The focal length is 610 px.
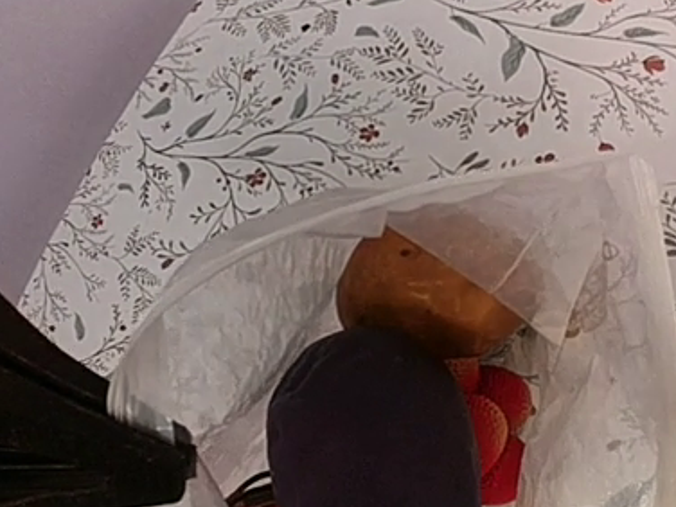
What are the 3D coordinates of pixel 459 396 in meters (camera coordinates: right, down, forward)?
(0.042, 0.050, 0.207)

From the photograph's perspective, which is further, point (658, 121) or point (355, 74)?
point (355, 74)

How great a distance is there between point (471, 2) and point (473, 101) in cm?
9.5

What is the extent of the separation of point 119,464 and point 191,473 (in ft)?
0.058

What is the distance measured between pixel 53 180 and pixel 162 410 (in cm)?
51.5

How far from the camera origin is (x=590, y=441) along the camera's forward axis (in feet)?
0.954

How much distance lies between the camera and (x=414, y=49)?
17.21 inches

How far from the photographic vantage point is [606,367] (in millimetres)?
296

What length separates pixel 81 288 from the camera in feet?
1.599

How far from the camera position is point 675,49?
350 millimetres

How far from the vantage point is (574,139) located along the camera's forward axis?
358mm

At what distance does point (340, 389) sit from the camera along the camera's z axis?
18.8cm

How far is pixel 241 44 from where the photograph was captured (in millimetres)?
518

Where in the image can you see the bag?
[640, 346]

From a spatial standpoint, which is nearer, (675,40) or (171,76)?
(675,40)

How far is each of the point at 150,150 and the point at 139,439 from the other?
439 millimetres

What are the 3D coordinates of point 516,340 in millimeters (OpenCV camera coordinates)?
(98, 48, 325)

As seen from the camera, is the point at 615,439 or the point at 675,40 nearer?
the point at 615,439
